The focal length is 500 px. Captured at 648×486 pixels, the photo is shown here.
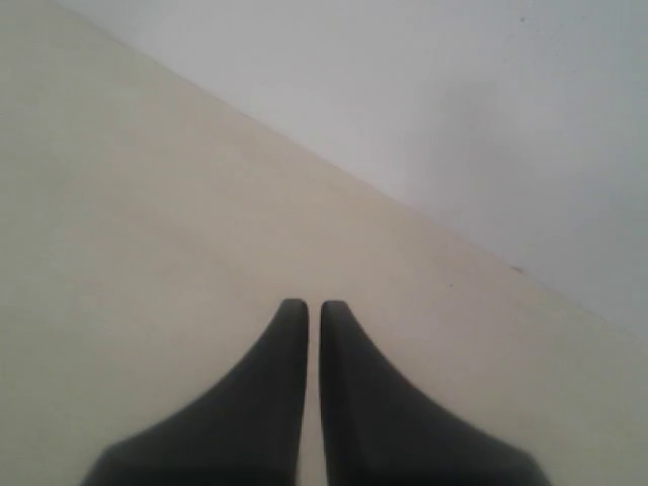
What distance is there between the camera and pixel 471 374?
1.560 feet

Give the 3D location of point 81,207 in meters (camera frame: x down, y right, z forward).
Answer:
(-0.010, -0.181, 0.377)

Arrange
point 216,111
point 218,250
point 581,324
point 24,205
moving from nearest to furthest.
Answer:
1. point 24,205
2. point 218,250
3. point 216,111
4. point 581,324

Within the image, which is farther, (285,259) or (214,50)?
(214,50)

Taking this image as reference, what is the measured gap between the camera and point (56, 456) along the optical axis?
0.799ft

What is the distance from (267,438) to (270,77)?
585mm

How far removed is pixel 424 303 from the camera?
0.528 metres

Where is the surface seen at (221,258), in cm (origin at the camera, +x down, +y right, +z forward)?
(3.2, -8.4, 41.3)

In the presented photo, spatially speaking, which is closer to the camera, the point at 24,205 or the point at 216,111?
the point at 24,205

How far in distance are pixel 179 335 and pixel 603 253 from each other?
0.610 metres

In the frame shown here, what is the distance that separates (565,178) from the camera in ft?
2.117

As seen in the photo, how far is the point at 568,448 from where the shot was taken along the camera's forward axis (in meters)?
0.472

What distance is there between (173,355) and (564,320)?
0.572 m

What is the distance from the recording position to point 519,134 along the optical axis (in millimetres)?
621

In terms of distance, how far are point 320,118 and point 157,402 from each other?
0.422 metres

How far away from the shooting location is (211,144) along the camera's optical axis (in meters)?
0.546

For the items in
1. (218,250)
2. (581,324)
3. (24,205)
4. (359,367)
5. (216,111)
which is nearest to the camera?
(359,367)

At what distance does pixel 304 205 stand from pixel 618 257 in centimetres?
46.2

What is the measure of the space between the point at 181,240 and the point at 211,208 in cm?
6.1

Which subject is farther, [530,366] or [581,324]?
[581,324]

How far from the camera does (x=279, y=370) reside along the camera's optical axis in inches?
3.24

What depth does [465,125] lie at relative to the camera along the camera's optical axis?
62.0 centimetres

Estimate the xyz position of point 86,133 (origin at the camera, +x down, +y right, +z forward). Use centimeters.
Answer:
(-7.8, -21.0, 44.9)
